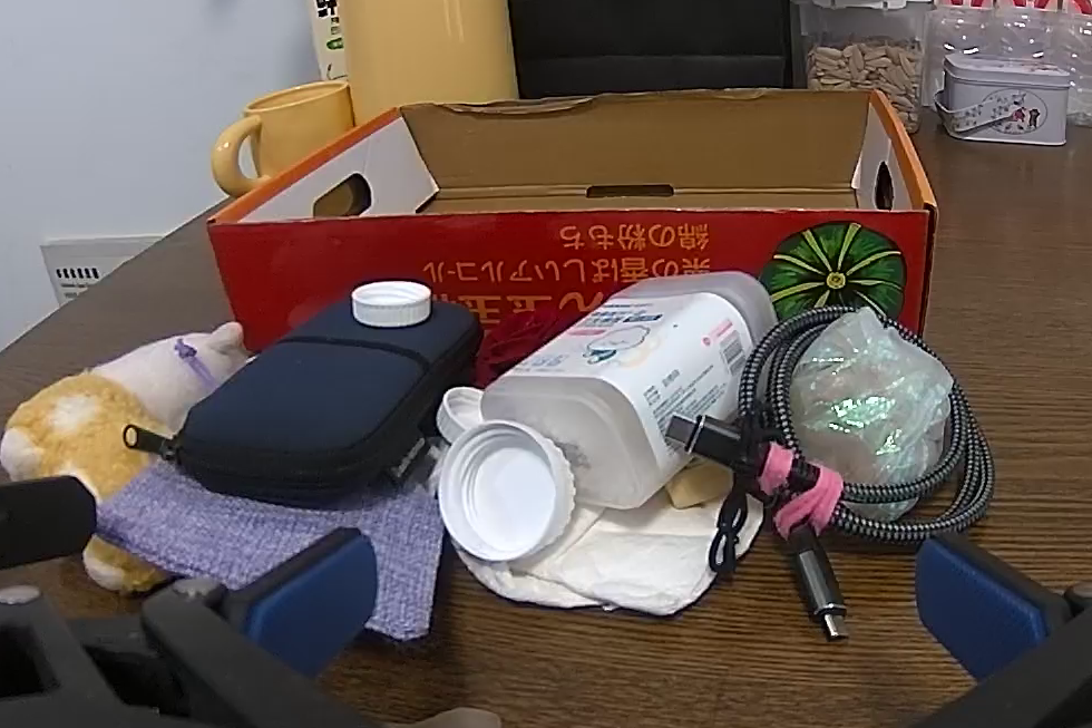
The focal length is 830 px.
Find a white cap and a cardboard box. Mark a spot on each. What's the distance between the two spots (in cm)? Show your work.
White cap: at (508, 479), depth ≈ 24.4 cm
Cardboard box: at (811, 162), depth ≈ 52.2 cm
Offset in the image plane ≈ 21.6 cm
Depth offset = 52.2 - 24.4 = 27.8 cm
Straight-line distance = sqrt(offset in the image plane^2 + depth offset^2) = sqrt(21.6^2 + 27.8^2) = 35.2 cm
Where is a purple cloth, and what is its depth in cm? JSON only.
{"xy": [167, 520], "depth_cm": 19.7}
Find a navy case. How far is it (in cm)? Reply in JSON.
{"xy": [334, 404], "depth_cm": 24.0}
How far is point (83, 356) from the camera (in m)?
0.407
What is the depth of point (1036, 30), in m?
0.657
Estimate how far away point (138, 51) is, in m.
0.935
